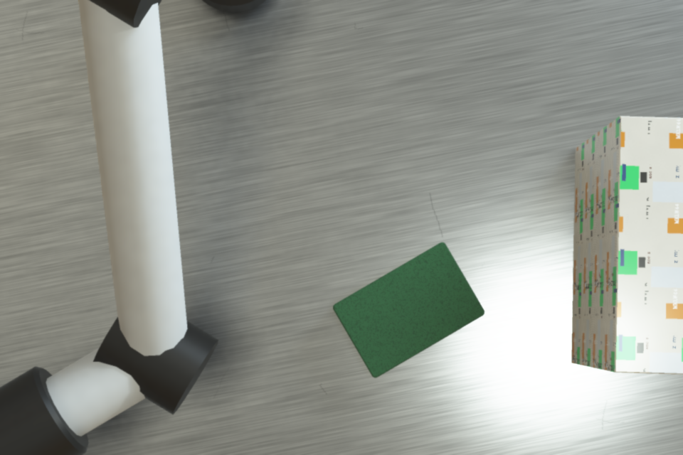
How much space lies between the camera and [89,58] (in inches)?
38.23

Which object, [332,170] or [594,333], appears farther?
[332,170]

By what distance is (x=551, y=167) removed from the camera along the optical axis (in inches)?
51.46

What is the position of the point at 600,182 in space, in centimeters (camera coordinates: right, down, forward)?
(17.6, -3.1, 117.4)

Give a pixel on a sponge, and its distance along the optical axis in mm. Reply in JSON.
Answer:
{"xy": [408, 310], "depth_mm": 1263}

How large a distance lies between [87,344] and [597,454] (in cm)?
39.3

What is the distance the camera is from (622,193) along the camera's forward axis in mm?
1093

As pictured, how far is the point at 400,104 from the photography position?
1.310m

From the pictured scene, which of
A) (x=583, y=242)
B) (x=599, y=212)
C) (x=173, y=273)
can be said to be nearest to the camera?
(x=173, y=273)

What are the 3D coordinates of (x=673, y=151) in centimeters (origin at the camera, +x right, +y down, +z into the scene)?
(21.0, -4.8, 109.4)

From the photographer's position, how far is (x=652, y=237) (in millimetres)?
1091

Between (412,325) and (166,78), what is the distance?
26.6 centimetres

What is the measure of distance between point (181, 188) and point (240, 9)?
0.466ft

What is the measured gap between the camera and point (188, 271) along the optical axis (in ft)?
4.277

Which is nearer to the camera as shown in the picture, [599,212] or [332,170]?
[599,212]

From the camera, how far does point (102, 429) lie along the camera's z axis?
129.8cm

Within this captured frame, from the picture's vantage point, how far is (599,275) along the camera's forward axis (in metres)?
1.165

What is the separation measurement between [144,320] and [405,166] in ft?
0.990
